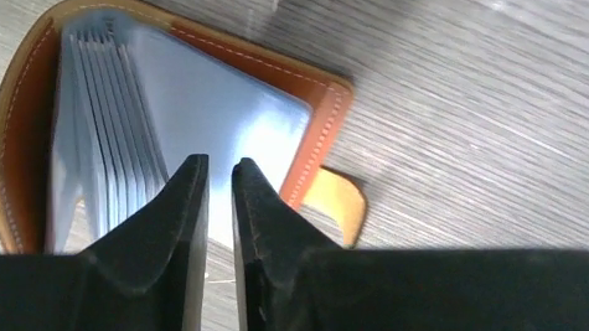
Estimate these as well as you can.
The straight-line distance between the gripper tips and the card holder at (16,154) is 5cm.
